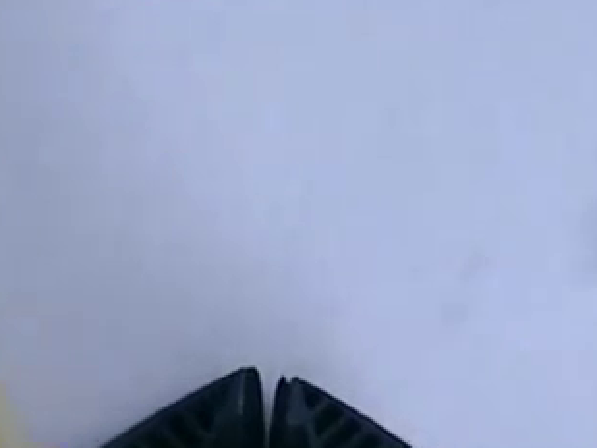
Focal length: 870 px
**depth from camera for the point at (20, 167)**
14.7 cm

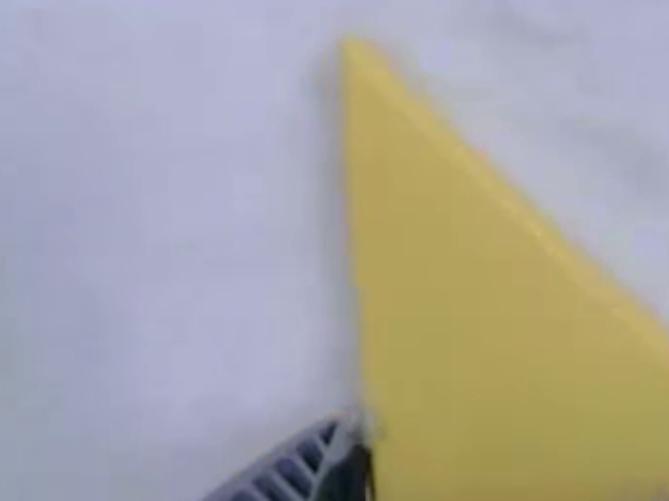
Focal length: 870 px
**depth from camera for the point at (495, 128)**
11.1 cm

